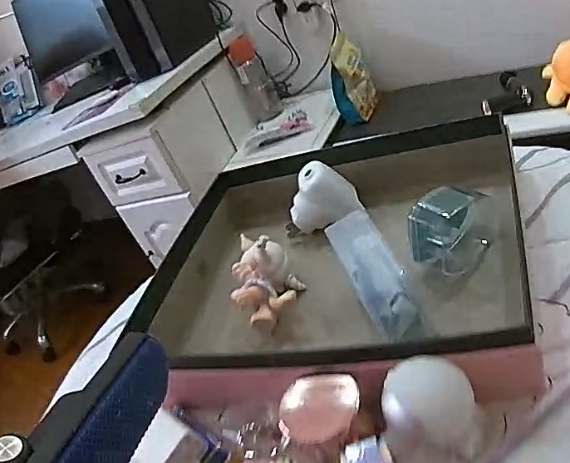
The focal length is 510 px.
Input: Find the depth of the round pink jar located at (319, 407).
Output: Approximately 10 in.
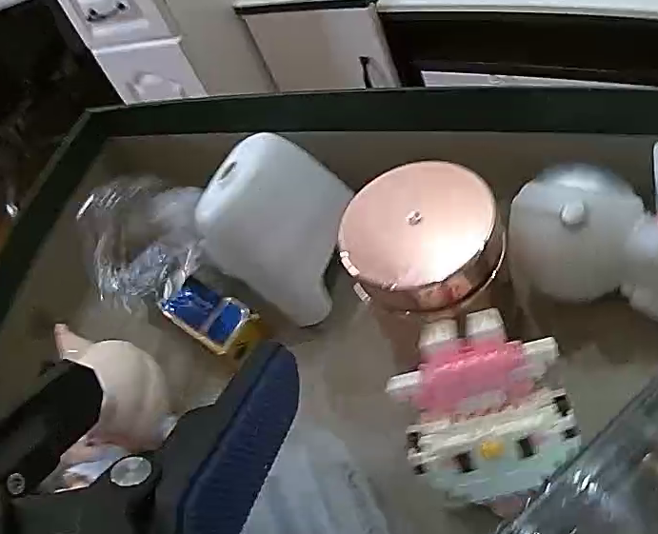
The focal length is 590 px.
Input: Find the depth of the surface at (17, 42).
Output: Approximately 59 in.
